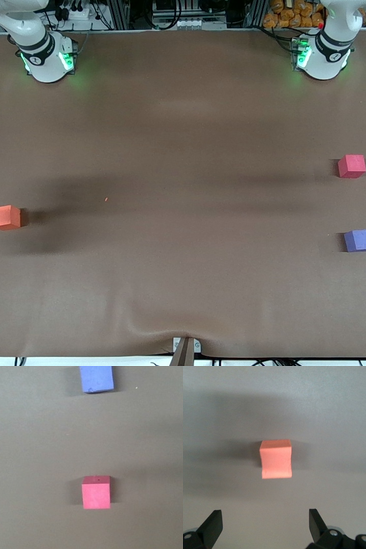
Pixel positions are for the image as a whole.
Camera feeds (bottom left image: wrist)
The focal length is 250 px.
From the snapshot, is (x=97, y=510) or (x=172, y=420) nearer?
(x=172, y=420)

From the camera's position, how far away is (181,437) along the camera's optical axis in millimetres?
573

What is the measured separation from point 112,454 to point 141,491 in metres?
0.115

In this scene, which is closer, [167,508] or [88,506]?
[88,506]

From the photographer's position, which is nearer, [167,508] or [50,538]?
[167,508]

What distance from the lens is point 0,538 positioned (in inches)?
26.00

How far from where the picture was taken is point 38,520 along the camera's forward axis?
641mm

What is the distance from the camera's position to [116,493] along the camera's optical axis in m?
0.611

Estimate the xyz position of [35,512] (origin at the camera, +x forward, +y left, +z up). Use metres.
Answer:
(0.638, 0.143, -0.140)

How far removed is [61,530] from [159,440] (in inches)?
13.00

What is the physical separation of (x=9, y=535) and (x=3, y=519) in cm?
4.6

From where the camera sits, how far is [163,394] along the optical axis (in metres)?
0.556

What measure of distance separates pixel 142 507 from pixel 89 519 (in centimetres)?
13.7

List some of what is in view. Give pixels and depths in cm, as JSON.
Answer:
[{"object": "pinkish-red cube", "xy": [95, 493], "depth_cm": 55.5}, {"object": "purple-blue cube", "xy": [97, 375], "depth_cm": 50.0}]

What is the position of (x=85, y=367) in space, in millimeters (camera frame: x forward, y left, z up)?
(499, 10, 172)

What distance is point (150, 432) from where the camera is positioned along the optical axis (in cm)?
57.5

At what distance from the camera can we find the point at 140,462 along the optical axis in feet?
1.941

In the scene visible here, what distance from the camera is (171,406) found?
0.560m
